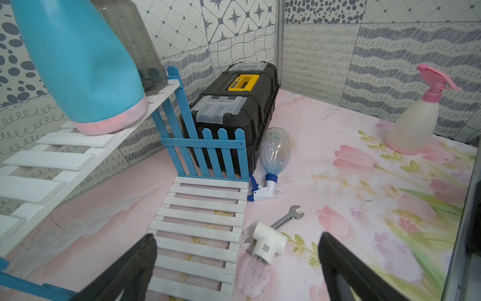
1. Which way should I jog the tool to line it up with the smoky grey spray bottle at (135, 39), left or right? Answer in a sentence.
Relative to the gripper, the smoky grey spray bottle at (135, 39) is on the left.
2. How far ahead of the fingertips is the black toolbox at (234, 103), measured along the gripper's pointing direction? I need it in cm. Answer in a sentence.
In the gripper's forward direction, the gap from the tips to the black toolbox measures 35.4 cm.
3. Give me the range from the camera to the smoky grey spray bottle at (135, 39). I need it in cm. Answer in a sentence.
The range from the camera to the smoky grey spray bottle at (135, 39) is 22.7 cm.
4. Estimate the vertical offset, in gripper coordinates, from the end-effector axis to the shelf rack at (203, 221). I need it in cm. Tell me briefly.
The gripper should go 22.5 cm down.
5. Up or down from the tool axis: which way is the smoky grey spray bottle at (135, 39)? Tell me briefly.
You'd move up.
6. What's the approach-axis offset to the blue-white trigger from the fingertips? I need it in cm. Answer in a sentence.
The forward offset of the blue-white trigger from the gripper's fingertips along the tool axis is 33.2 cm.
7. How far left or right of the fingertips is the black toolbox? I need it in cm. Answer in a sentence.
In the left-right direction, the black toolbox is displaced from the claw by 0.7 cm left.
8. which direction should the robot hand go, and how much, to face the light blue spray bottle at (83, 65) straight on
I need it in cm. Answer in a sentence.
Pointing the fingers straight at the light blue spray bottle at (83, 65) calls for a shift of 14.8 cm left and 8.0 cm up.
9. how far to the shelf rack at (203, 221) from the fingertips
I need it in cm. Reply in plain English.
Straight-line range from the fingertips to the shelf rack: 31.5 cm.
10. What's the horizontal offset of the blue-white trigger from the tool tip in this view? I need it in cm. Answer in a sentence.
Measured left/right from the fingertips, the blue-white trigger sits 9.9 cm right.
